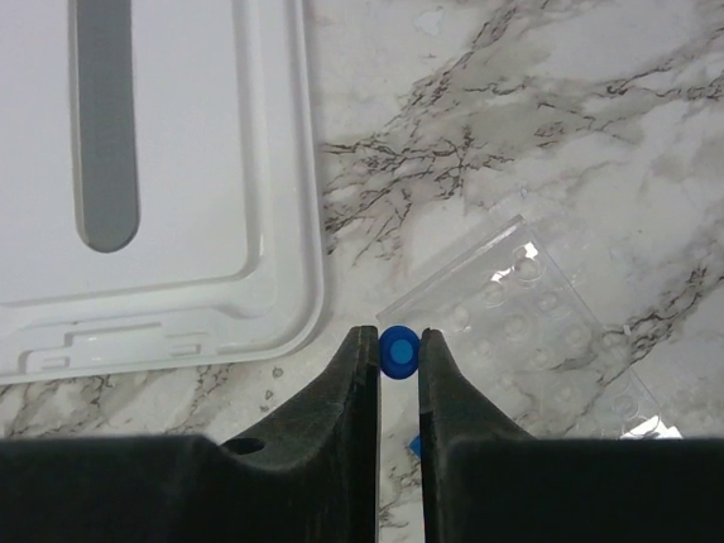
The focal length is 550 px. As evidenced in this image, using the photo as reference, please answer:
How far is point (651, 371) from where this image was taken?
0.769 feet

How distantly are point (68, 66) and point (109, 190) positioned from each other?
75 millimetres

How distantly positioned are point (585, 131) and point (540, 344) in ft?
0.340

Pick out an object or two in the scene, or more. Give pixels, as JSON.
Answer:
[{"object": "clear dimpled tray", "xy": [541, 332]}]

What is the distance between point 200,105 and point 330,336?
0.135 meters

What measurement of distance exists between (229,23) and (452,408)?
0.864ft

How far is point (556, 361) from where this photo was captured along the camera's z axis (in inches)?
9.67

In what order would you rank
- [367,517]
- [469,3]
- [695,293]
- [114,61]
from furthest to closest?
[114,61], [469,3], [695,293], [367,517]

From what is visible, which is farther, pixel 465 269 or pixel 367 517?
pixel 465 269

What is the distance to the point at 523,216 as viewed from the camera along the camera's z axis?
0.256m

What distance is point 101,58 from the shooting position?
1.001 ft

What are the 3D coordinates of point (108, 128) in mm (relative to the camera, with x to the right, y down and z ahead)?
(-131, -75, 300)

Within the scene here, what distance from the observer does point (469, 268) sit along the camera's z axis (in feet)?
0.854

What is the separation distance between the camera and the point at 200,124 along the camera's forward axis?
287mm

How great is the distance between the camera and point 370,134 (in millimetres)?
279

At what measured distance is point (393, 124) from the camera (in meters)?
0.277

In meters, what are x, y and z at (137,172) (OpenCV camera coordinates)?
(-0.114, -0.051, 0.293)

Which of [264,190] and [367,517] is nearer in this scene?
[367,517]
